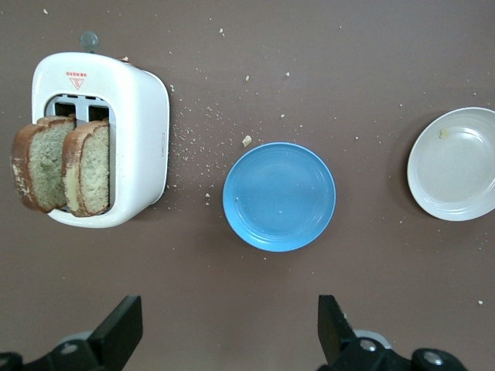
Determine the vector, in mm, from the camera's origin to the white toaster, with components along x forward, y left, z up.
(356, 183, 122)
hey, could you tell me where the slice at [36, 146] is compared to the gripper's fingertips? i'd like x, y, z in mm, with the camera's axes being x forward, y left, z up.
(152, 217, 107)
